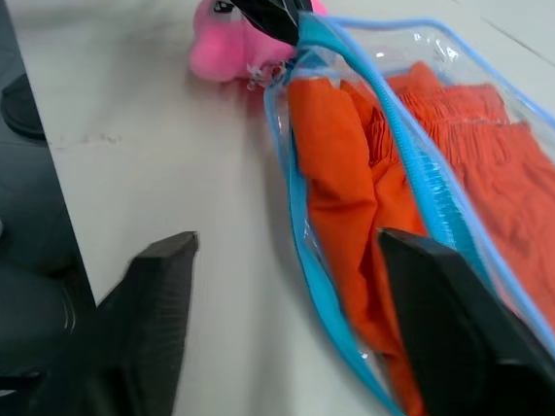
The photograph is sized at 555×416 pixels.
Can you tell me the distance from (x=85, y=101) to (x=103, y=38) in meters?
0.071

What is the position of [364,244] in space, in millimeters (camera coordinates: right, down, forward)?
(39, 16, 172)

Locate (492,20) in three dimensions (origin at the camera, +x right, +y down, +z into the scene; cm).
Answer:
(22.1, -19.3, 39.4)

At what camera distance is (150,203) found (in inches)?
8.23

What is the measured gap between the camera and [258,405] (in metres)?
0.164

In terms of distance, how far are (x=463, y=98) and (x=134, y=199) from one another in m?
0.219

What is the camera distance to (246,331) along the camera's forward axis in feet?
0.587

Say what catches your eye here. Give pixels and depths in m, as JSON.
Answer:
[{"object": "pink plush charm", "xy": [227, 46], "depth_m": 0.232}]

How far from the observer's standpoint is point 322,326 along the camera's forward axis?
0.594ft

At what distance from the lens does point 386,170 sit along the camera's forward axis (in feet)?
0.622

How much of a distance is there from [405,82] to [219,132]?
0.134 m

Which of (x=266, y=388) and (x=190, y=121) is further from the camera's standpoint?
(x=190, y=121)

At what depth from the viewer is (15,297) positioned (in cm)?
31.8

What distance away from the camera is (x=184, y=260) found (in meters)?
0.087

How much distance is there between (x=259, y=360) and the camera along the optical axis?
173 millimetres

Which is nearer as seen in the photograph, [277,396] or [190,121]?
[277,396]

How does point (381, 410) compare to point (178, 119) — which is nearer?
point (381, 410)

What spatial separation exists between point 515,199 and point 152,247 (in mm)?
216
